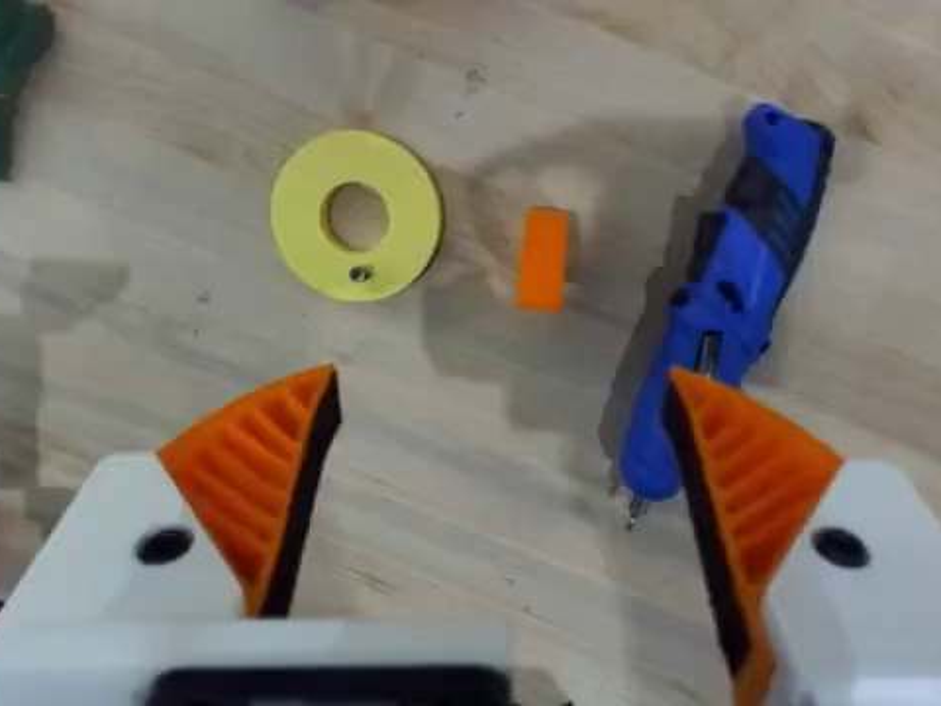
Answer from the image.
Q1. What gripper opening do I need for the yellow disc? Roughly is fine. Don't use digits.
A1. nine centimetres

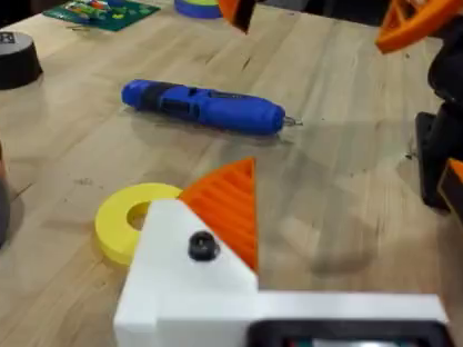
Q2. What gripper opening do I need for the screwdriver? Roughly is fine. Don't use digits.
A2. four centimetres

